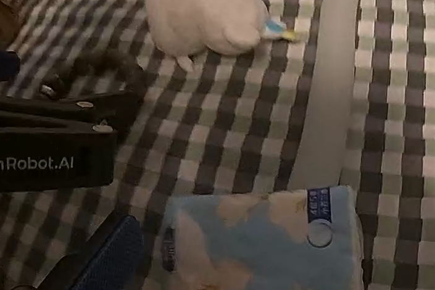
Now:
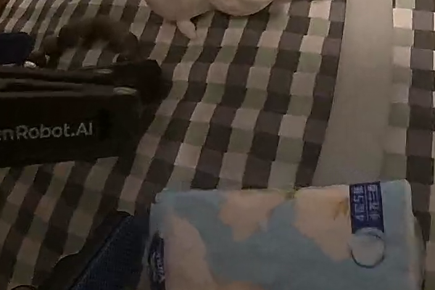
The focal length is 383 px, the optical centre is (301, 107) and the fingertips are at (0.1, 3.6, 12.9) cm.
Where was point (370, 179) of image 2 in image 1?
[323, 185]
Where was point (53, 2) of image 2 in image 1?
[65, 32]
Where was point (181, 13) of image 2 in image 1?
[180, 51]
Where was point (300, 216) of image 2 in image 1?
[271, 211]
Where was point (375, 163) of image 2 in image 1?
[334, 176]
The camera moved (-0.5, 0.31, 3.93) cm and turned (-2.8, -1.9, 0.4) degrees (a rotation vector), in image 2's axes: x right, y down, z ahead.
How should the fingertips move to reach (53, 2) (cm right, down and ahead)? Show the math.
In image 1: (65, 32)
Lens distortion: too large to triangulate
Estimated depth ≈ 20.2 cm
Right of the camera ≈ -16.0 cm
Down from the camera ≈ -6.8 cm
From the fingertips = (right, down, depth) − fingertips = (-16.0, -6.8, 20.2) − (0.1, 3.6, 12.9) = (-16.1, -10.4, 7.3) cm
Between the fingers? no
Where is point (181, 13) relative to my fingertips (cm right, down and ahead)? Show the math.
In image 1: (180, 51)
Lens distortion: too large to triangulate
Estimated depth ≈ 16.9 cm
Right of the camera ≈ -5.6 cm
Down from the camera ≈ -4.4 cm
From the fingertips = (right, down, depth) − fingertips = (-5.6, -4.4, 16.9) − (0.1, 3.6, 12.9) = (-5.7, -8.0, 4.0) cm
Between the fingers? no
